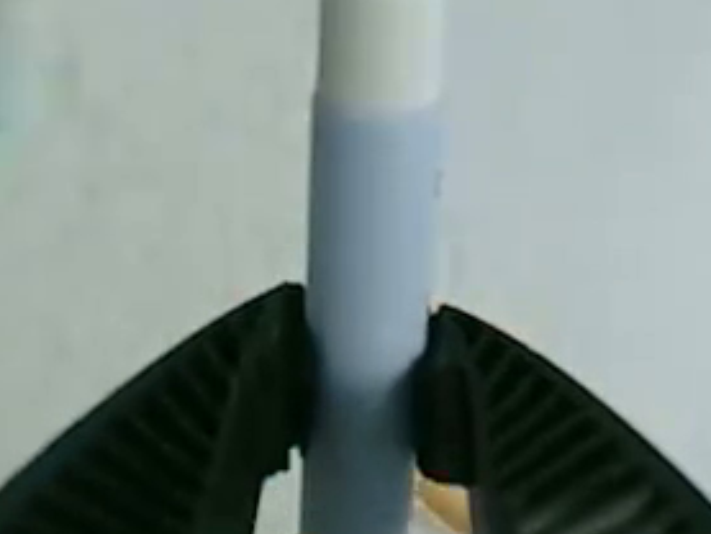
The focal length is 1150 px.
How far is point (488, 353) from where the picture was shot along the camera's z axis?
0.412ft

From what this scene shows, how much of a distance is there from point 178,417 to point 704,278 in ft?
1.04

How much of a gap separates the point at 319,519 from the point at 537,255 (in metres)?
0.25

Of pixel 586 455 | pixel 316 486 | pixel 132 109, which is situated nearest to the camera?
pixel 586 455

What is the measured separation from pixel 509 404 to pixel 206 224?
24.9 centimetres

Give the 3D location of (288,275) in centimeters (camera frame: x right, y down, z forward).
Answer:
(-2.0, 0.3, 35.7)

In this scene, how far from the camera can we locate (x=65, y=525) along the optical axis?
97 millimetres

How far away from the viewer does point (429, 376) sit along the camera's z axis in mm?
128

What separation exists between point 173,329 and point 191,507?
0.812 feet

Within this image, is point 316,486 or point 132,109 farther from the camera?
point 132,109

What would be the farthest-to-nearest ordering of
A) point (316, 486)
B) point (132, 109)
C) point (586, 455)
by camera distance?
point (132, 109), point (316, 486), point (586, 455)

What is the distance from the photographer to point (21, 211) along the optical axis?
0.34 metres

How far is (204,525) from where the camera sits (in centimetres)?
9.8

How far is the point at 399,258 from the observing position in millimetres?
124

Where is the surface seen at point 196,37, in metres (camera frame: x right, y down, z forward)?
(-0.051, -0.074, 0.373)

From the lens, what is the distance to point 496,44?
0.40 m

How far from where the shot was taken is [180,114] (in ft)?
1.19

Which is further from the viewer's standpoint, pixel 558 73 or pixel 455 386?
pixel 558 73

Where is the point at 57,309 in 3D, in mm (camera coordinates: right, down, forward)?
(-84, 11, 337)

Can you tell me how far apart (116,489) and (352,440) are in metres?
0.04

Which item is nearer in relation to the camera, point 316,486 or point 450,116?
point 316,486

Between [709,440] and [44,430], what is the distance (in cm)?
20.5

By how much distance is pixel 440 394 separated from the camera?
124 mm
